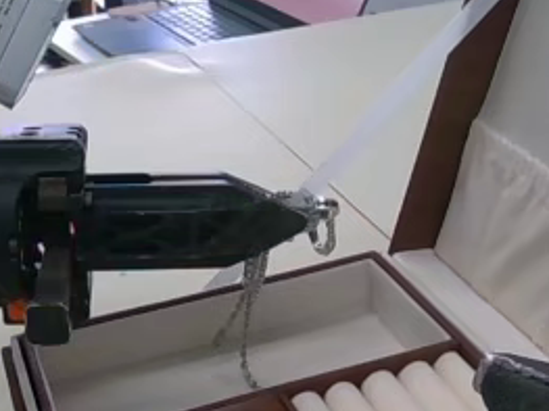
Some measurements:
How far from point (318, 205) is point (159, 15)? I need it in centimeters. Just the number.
97.1
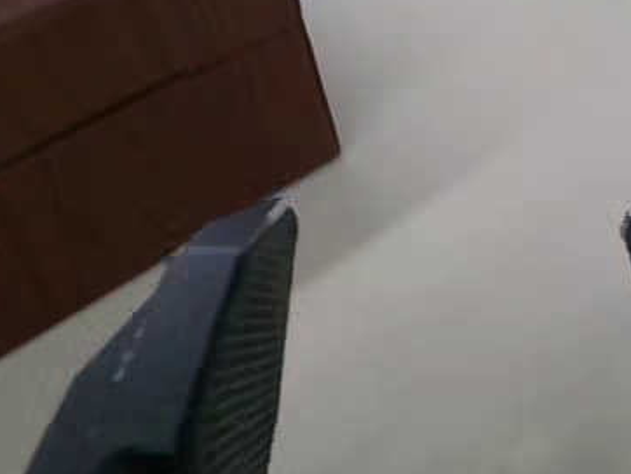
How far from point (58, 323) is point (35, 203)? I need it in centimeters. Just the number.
4.0
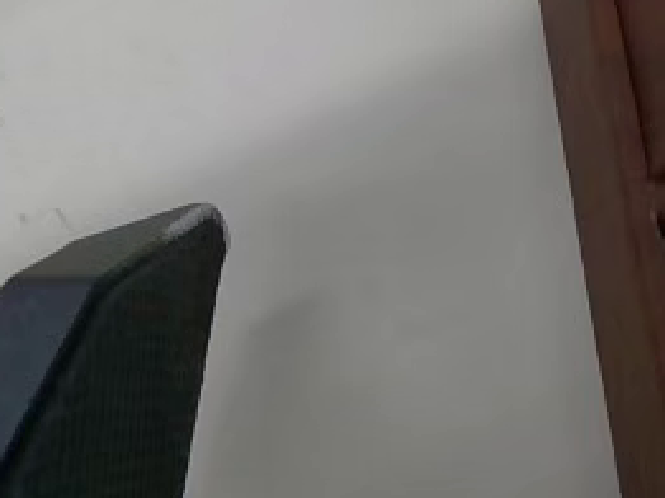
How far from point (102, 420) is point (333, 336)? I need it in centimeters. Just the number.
4.5
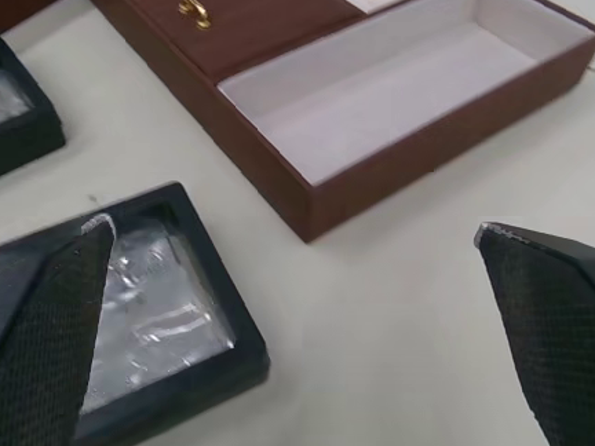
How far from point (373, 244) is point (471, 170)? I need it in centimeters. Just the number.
5.6
